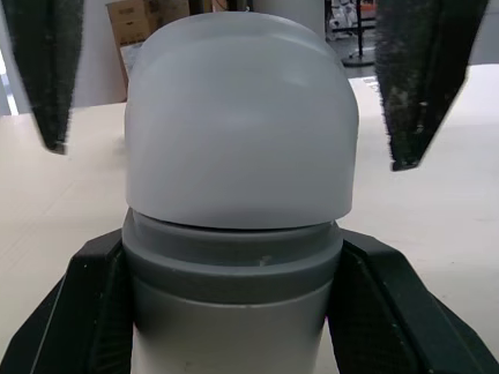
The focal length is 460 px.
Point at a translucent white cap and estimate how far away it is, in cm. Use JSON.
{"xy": [240, 133], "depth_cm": 6.8}
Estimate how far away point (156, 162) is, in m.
0.071
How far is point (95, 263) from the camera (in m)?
0.077
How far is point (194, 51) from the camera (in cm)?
7.3
